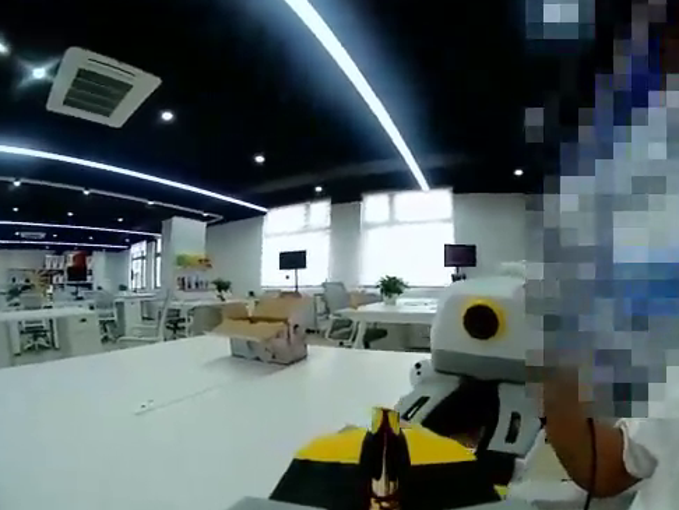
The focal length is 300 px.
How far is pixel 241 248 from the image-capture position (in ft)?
19.638

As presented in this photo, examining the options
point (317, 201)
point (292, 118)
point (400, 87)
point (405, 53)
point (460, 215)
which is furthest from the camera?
point (317, 201)

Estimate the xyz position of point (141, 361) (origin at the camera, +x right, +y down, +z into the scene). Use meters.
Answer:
(-0.650, 0.308, 0.746)

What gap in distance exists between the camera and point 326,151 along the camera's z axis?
13.206ft

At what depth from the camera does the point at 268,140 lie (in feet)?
11.949

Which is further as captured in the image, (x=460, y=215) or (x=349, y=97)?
(x=460, y=215)

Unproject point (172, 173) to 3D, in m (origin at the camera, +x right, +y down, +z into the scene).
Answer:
(-2.725, -1.356, 4.103)

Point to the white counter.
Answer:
(98, 453)

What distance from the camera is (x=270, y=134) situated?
3514 mm

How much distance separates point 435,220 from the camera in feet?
15.289

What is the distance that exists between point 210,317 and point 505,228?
183.55 inches

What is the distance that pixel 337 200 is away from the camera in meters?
5.496

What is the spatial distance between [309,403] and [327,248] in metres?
4.658

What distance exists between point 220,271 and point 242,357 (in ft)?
18.614

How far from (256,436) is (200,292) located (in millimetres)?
4416

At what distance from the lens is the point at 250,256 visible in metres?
5.854

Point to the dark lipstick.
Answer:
(382, 488)

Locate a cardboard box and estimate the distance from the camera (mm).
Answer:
(263, 330), 795 mm

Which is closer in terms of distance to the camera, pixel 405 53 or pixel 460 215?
pixel 405 53

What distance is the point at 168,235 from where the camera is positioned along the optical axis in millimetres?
4706
